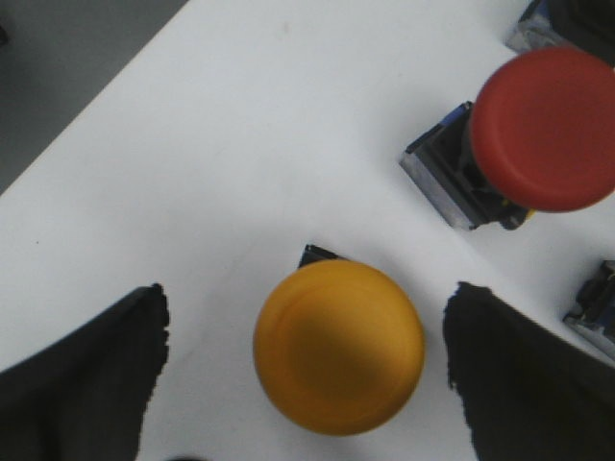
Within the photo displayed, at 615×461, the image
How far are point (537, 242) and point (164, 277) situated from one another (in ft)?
0.47

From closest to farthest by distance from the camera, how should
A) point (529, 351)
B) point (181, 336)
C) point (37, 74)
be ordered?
point (529, 351) < point (181, 336) < point (37, 74)

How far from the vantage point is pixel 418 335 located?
0.11 metres

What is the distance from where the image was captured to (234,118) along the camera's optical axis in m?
0.18

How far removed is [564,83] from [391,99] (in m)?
0.08

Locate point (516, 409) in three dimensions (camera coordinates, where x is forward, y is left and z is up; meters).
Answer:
(0.091, -0.040, -0.038)

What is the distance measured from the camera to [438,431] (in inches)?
6.95

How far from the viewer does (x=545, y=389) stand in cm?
8.2

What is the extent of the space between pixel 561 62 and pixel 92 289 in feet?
0.55

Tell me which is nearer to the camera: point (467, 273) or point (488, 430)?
point (488, 430)

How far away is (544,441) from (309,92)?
5.51 inches

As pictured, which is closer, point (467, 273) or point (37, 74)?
point (467, 273)

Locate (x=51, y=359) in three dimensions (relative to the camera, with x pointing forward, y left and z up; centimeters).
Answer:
(8.1, 4.4, -2.6)

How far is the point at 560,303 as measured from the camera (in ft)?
0.59

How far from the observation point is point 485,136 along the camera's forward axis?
0.11 m

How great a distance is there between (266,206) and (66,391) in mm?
111

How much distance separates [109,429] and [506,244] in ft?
0.49

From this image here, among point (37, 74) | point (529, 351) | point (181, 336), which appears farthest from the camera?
point (37, 74)

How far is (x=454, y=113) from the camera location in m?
0.15

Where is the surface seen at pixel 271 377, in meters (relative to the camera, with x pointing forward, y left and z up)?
(0.104, 0.008, -0.037)

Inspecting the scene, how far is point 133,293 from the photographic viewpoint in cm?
11.4

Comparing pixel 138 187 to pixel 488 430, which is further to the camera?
pixel 138 187

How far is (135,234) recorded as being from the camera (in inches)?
7.08
